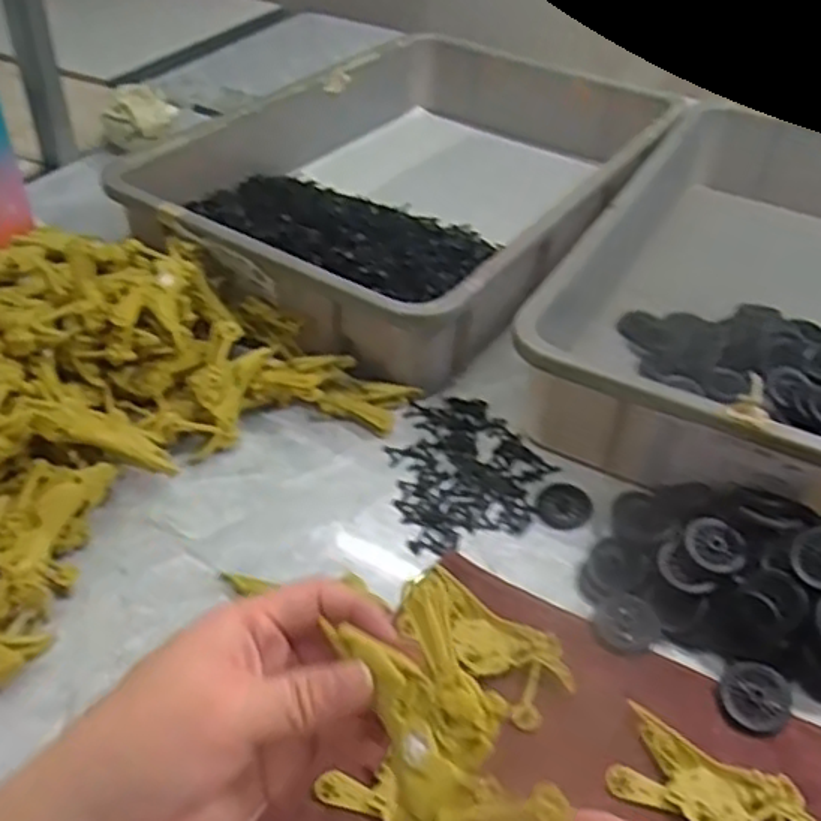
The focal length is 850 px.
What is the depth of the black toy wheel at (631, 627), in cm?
50.9
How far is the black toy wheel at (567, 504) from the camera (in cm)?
58.4
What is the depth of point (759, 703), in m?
0.47
